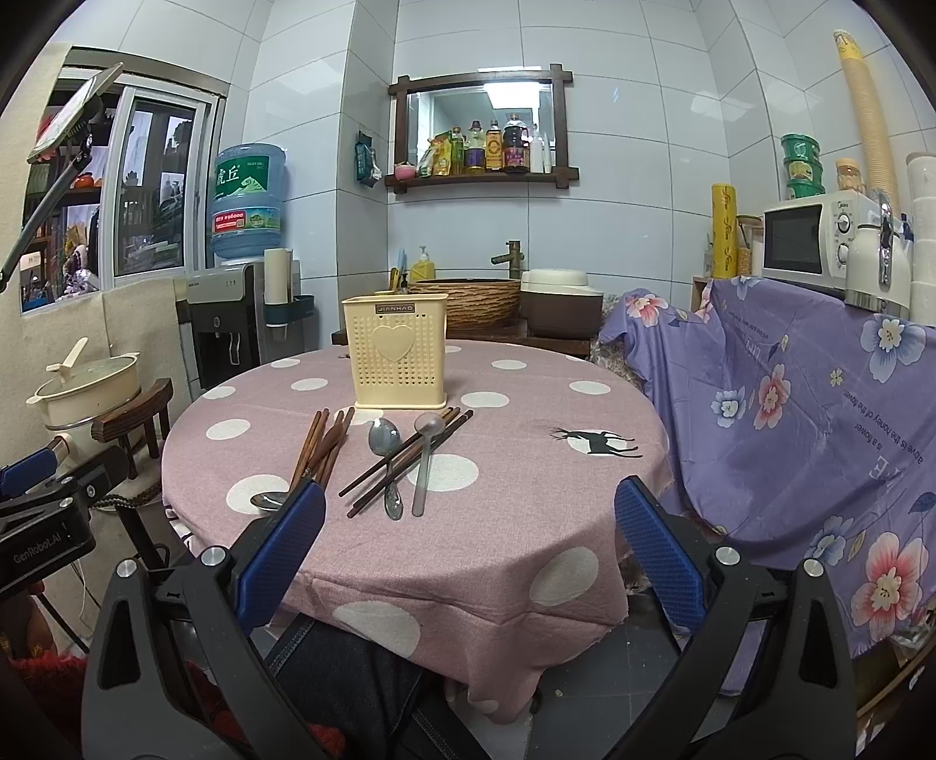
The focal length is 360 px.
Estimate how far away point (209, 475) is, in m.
0.309
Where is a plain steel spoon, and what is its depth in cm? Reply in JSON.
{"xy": [385, 437], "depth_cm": 38.5}
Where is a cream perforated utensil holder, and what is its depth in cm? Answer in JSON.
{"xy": [395, 334], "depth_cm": 47.0}
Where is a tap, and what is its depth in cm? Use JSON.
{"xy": [515, 257], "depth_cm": 127.2}
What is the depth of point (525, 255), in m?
1.348
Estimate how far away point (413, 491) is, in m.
0.316
